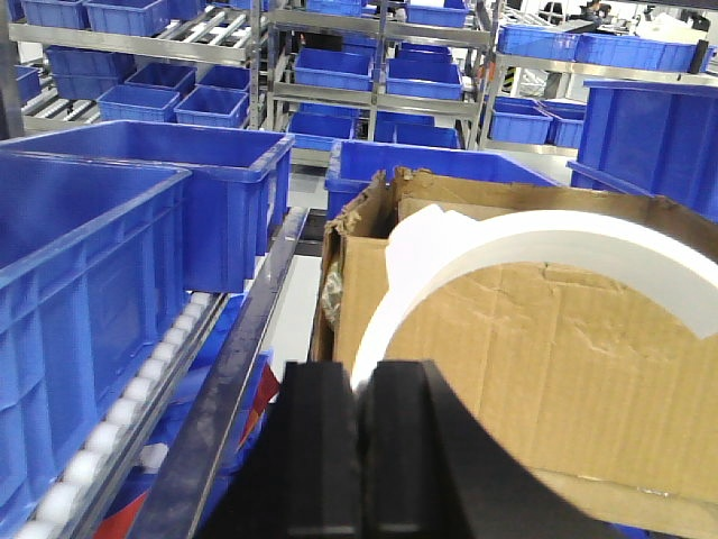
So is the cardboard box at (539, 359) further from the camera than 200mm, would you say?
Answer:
Yes
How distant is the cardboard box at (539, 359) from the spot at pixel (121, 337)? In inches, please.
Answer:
Roughly 14.3in in a straight line.
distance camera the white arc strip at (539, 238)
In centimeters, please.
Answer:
Looks like 15.7cm.
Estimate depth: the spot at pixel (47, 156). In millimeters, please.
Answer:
Roughly 646mm.
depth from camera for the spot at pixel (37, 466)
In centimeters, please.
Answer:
It's 37.6cm away.
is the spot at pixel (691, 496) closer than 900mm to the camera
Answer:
Yes
